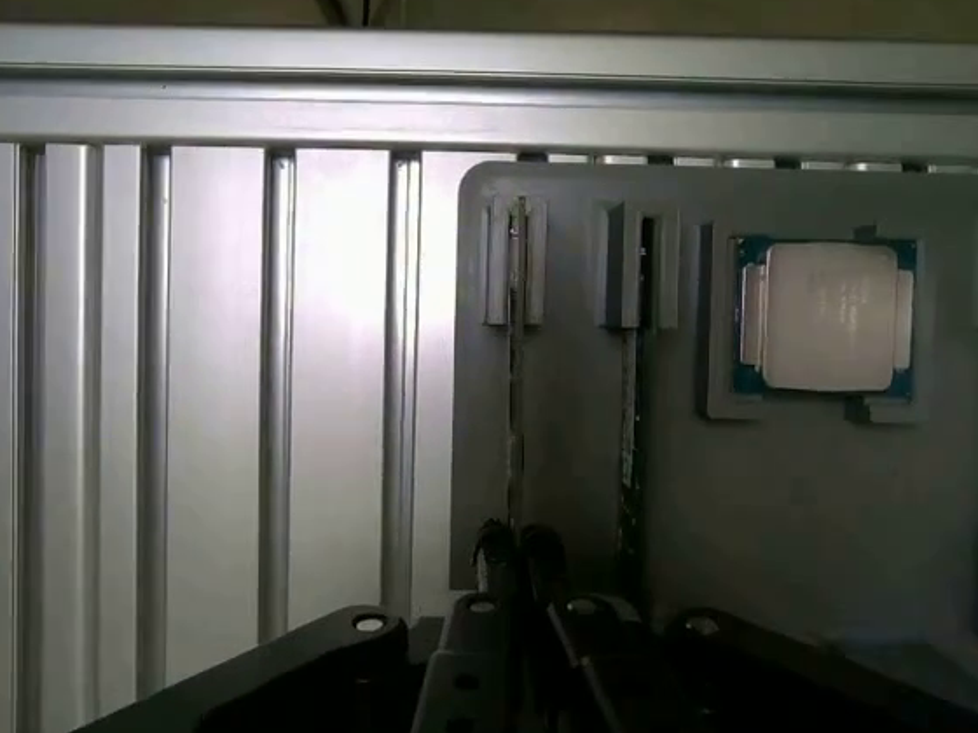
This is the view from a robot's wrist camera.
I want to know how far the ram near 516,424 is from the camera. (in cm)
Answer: 20.3cm
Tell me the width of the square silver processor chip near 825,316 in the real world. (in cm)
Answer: 5.0cm
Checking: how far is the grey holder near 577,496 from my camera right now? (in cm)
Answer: 20.7cm
